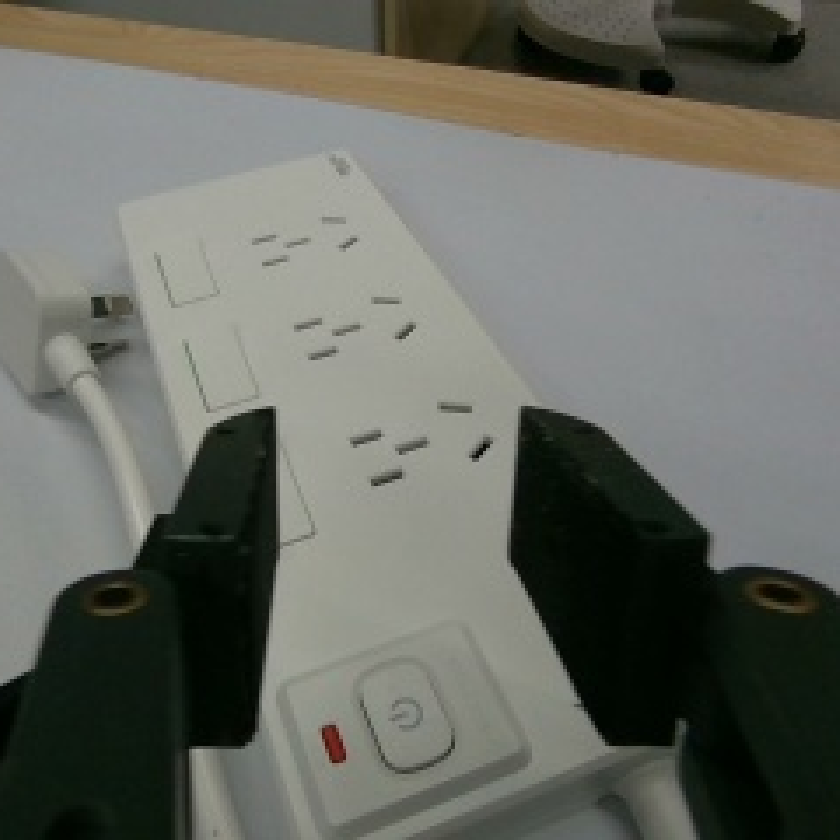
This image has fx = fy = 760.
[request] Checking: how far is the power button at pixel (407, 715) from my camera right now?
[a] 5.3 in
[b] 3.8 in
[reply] [a] 5.3 in
